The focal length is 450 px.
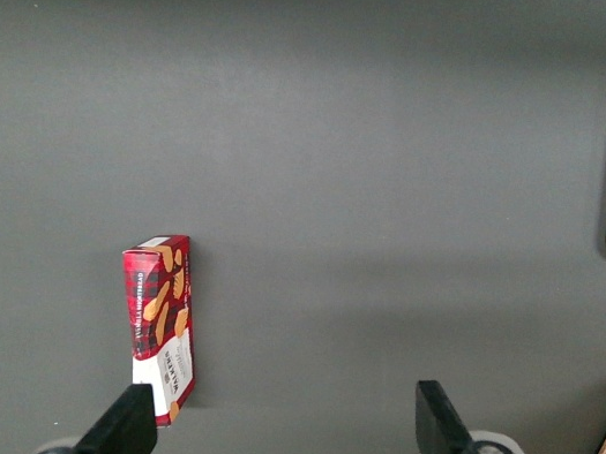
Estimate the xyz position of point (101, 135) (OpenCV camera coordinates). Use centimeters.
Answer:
(-23.7, -10.7, 53.4)

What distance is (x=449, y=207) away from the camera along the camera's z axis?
0.538m

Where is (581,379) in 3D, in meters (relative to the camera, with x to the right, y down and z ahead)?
(0.361, 0.198, 0.561)

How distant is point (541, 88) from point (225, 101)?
37.0 centimetres

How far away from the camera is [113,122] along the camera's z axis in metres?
0.532

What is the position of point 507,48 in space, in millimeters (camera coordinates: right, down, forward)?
(236, -206, 515)

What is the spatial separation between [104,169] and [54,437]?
0.379 meters

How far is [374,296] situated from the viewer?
553mm

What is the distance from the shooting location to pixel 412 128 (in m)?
0.527

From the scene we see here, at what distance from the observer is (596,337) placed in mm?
555

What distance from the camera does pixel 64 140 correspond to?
1.755ft

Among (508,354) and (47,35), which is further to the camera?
(508,354)

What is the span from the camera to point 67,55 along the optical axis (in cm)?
52.4

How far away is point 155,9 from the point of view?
0.517 meters

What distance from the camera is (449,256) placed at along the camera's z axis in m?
0.546

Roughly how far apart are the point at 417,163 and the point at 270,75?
0.654 ft

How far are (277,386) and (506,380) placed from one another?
29.6 cm

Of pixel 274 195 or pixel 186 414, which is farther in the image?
pixel 186 414

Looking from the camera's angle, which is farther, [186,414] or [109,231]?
[186,414]

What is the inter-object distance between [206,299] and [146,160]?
7.15 inches

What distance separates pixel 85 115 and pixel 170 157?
0.353ft
